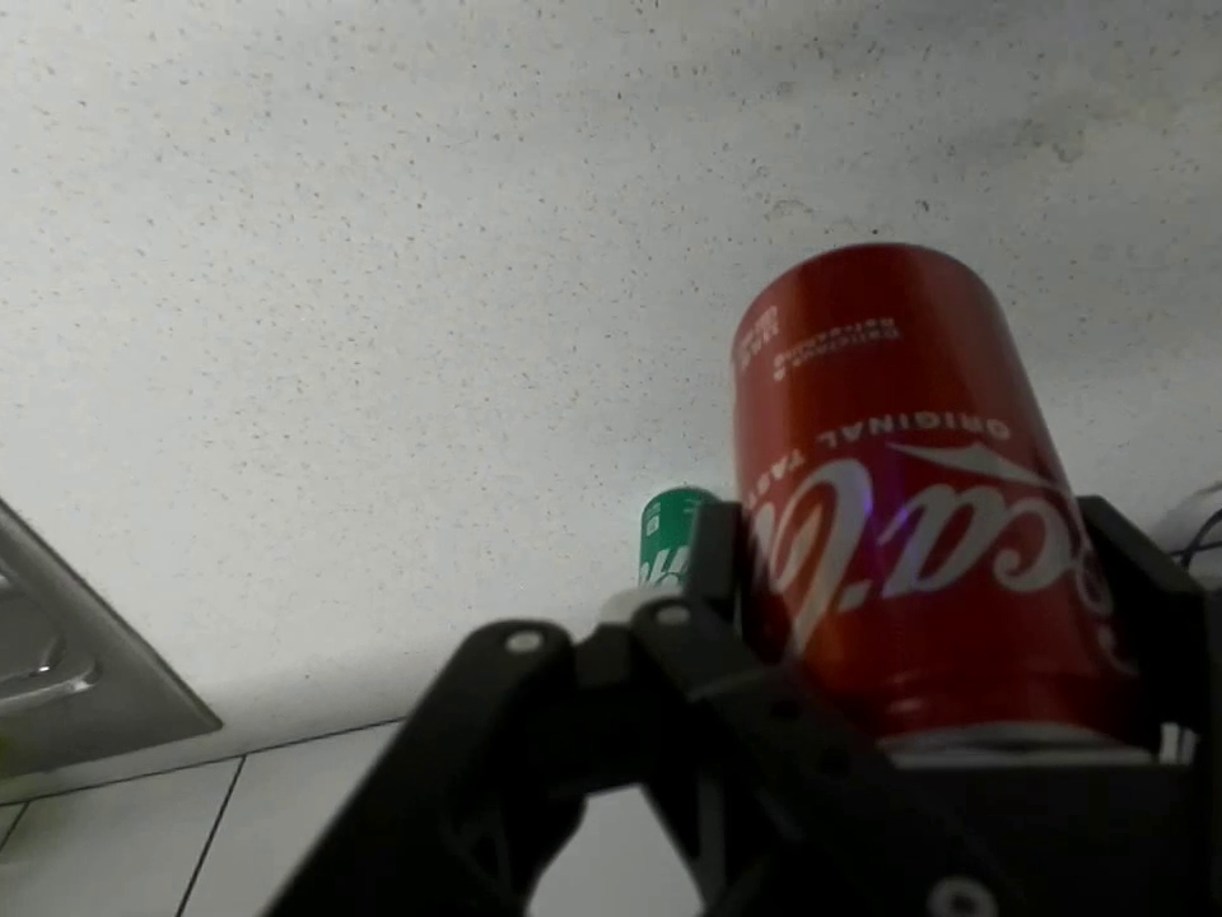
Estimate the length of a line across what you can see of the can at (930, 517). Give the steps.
Real span ≈ 5.2 cm
Endpoints: (759, 580), (1063, 469)
Span in pixels = √((1063 − 759)² + (580 − 469)²) = 324 px
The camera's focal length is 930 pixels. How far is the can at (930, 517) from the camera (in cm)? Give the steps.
Distance from the camera = focal length × real span / span in pixels = 930 × 5.2 / 324 = 14.9 cm
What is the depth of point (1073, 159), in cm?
48.7
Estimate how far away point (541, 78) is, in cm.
44.8
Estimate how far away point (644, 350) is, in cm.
54.4
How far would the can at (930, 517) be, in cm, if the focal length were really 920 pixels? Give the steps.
Distance from the camera = focal length × real span / span in pixels = 920 × 5.2 / 324 = 14.8 cm
